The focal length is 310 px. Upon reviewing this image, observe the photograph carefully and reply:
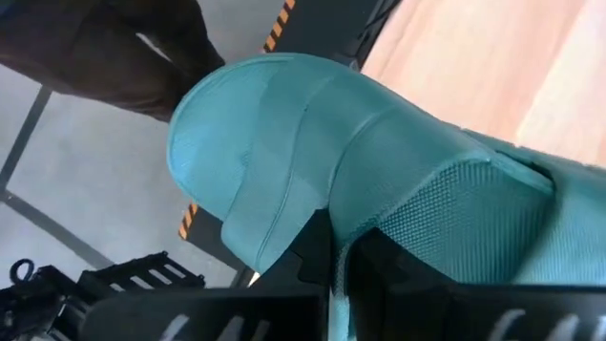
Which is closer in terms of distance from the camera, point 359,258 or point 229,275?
point 359,258

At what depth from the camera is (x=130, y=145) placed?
1.320 meters

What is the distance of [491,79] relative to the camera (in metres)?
0.225

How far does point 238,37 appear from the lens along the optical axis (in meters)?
1.243

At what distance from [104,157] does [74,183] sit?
18.5 centimetres

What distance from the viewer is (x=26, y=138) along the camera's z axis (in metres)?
1.433

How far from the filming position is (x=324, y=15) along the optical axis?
1.077 metres

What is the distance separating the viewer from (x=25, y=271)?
1.449 ft

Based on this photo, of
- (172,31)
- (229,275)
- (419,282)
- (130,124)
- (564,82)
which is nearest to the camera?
(419,282)

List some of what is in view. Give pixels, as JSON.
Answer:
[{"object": "teal-green slide", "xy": [283, 141]}]

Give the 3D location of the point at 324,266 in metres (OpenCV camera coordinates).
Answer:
(0.005, 0.021, 0.067)

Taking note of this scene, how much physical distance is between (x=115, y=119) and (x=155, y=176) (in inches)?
12.23

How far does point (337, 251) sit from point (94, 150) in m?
1.563

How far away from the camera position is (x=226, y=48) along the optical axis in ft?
4.101

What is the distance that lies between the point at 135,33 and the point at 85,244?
982 millimetres

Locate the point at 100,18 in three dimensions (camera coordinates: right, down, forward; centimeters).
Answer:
(-44.0, -33.0, 68.1)

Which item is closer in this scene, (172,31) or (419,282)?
(419,282)

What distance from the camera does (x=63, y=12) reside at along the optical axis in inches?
23.87
